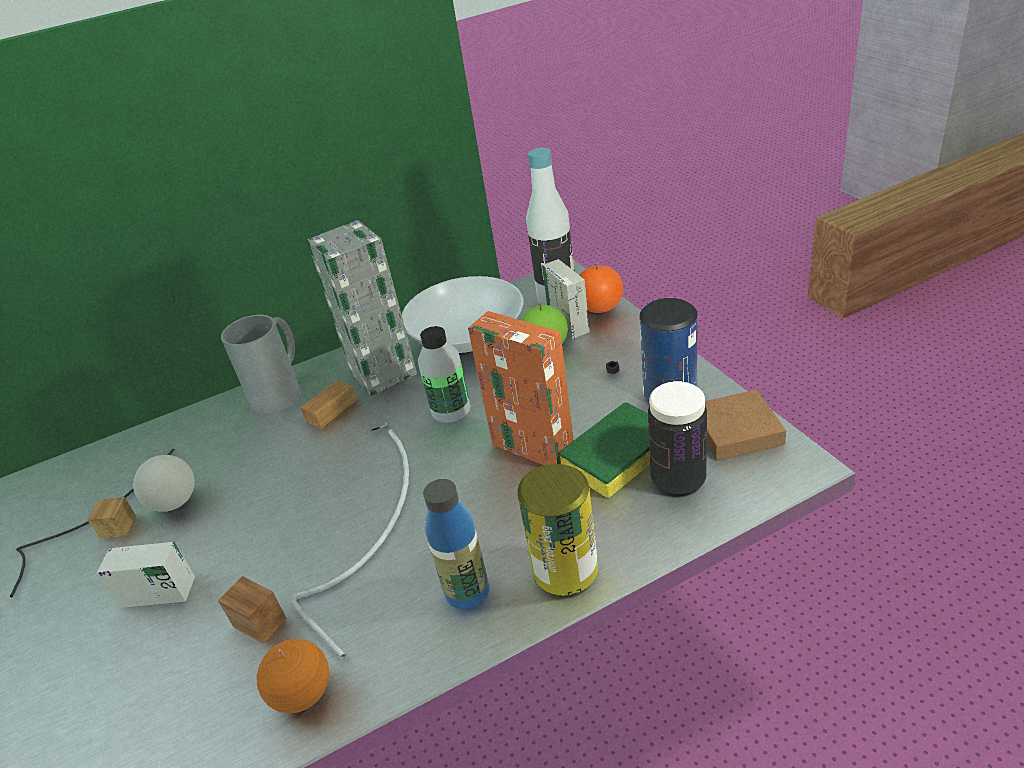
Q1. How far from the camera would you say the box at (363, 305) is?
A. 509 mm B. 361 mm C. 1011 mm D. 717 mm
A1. C

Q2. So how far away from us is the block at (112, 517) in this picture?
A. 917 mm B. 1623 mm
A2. A

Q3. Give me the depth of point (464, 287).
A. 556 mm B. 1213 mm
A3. B

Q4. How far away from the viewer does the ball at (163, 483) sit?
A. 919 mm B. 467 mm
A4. A

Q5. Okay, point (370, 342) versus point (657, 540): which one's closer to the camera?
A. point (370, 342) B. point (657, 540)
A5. B

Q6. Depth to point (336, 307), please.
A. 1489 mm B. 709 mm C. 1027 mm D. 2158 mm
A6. C

